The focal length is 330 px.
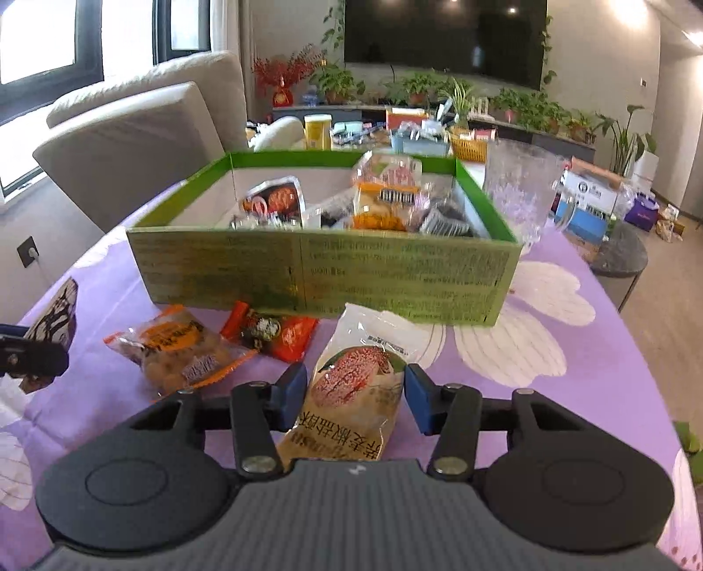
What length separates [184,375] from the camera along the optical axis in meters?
0.154

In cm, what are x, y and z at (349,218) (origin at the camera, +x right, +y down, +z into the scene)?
(-0.6, -6.6, 28.9)

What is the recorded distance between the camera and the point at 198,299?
224 mm

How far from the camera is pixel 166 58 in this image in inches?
50.71

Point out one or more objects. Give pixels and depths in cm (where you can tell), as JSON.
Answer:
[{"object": "orange nut packet", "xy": [175, 351], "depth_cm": 16.1}, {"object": "green box", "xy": [325, 272], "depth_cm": 20.0}, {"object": "red packet", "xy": [281, 334], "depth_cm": 20.0}, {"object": "glass jug", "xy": [518, 193]}, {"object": "white snack packet", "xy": [356, 373], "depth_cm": 12.8}]

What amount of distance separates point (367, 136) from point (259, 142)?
377mm

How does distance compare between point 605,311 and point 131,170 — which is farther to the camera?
point 131,170

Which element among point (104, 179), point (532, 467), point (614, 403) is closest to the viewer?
point (532, 467)

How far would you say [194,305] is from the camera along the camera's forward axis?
0.228 metres

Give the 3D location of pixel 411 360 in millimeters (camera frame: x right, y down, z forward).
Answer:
(23, 29, 134)

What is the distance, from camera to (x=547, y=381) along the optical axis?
0.179 m

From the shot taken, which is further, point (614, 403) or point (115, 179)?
point (115, 179)

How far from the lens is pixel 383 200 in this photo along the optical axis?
25.3 cm

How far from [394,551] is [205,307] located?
0.229 metres

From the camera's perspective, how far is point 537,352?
0.199 m

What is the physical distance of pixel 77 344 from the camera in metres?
0.188

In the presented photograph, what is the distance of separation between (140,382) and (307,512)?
18.5 cm

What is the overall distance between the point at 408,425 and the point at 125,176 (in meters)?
0.805
